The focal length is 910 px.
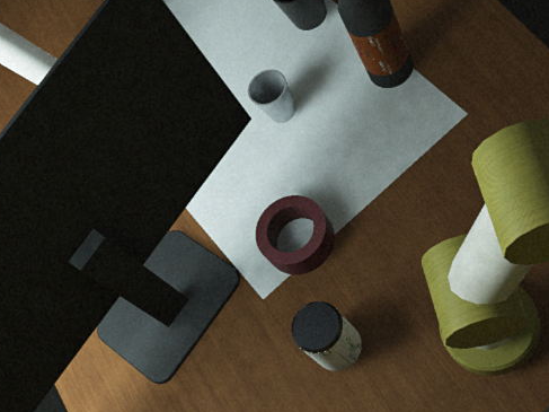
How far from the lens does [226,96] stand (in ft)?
4.330

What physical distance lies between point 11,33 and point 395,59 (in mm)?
593

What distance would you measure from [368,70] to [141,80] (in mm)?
440

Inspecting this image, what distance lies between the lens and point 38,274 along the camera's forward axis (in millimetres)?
1192

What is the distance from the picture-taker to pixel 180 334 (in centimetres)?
142.8

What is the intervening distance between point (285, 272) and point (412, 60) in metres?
0.402

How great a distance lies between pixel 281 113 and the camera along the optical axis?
4.917 ft

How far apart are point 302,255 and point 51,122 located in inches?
17.84

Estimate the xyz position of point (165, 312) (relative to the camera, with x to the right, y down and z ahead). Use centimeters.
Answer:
(-17.0, 16.5, 141.2)

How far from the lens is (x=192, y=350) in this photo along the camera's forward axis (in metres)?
1.419

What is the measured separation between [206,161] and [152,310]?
0.242 m

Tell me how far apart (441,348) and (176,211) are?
435 millimetres

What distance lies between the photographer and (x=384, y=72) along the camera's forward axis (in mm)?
1447

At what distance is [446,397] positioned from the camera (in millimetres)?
1258

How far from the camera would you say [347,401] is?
1304 mm

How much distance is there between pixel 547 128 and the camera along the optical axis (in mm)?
900

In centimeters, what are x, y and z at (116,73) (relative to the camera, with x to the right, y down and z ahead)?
(-19.6, -16.4, 113.0)

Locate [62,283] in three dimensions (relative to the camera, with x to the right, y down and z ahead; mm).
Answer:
(-289, 106, 1236)
